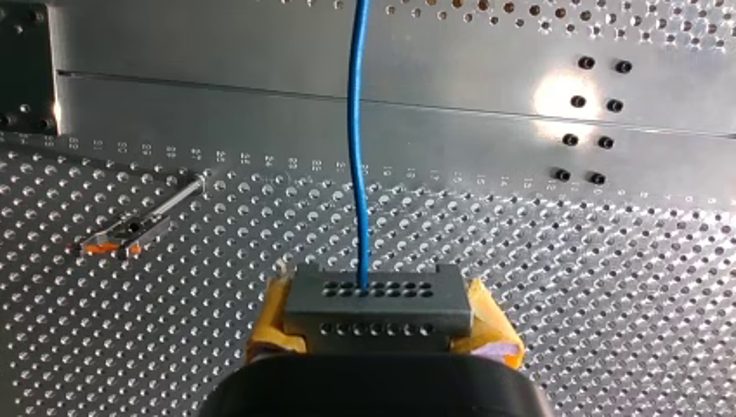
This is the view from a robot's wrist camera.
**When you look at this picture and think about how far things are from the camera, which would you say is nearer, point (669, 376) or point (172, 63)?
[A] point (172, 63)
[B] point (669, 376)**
A

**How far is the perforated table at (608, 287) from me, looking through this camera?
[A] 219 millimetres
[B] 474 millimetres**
B

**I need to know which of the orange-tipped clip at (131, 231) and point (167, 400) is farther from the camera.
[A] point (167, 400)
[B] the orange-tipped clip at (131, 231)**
A

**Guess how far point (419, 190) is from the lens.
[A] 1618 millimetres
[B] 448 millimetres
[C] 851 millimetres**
B

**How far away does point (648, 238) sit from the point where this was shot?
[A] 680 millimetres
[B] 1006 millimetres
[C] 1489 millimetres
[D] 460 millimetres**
D

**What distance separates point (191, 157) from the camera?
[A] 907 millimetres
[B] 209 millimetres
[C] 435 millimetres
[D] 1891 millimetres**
C

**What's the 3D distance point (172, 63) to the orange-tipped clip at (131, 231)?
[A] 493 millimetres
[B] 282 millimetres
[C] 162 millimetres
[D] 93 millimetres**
C

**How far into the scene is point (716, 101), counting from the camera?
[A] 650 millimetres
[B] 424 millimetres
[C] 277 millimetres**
B

